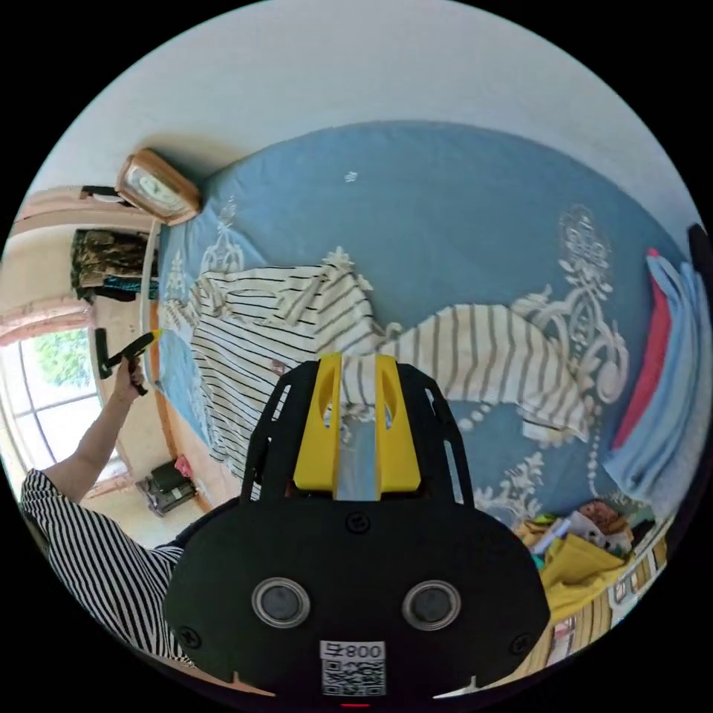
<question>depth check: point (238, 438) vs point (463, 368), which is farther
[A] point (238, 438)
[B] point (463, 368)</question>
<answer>A</answer>
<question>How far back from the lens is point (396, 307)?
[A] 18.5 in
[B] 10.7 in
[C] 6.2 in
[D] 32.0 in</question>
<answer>B</answer>
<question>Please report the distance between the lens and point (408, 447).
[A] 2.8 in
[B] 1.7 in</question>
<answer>A</answer>
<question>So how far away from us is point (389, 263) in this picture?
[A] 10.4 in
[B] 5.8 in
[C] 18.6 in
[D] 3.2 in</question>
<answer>A</answer>
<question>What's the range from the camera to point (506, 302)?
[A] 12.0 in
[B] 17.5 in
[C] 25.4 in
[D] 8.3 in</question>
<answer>D</answer>
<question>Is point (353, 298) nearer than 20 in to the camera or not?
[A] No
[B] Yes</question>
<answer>B</answer>
